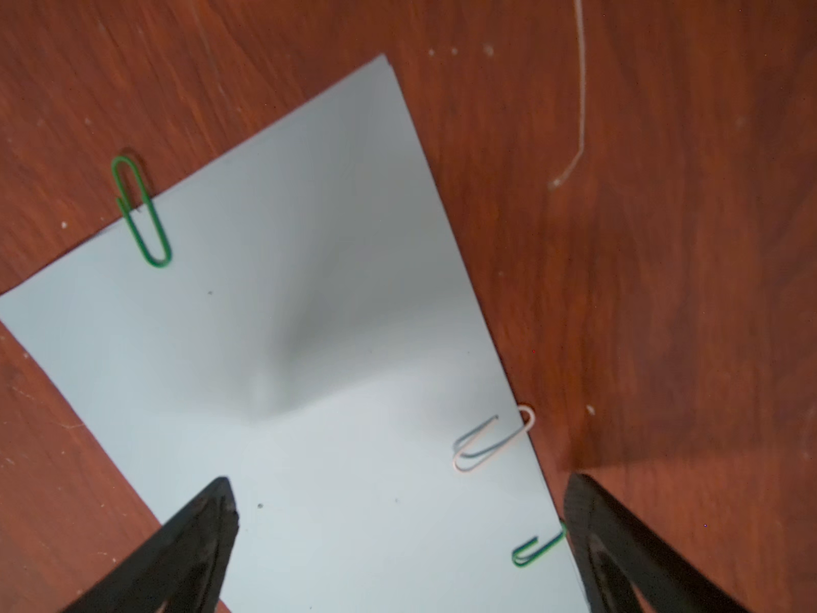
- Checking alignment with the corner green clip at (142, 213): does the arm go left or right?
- Left, no doubt.
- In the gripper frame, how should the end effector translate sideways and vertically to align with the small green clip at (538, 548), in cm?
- Go 4.5 cm right and 3.4 cm down.
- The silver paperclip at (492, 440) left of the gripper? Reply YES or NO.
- NO
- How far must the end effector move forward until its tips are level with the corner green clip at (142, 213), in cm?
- Looks like 3.2 cm.
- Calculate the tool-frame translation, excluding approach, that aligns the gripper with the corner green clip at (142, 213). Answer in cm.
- It's 7.3 cm left and 6.5 cm up.
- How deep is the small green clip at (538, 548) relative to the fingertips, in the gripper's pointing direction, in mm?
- About 7 mm.
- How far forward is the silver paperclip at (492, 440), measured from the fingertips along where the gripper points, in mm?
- I'd say 14 mm.
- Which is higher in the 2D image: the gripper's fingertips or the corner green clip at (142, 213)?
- The corner green clip at (142, 213) is higher in the 2D image.
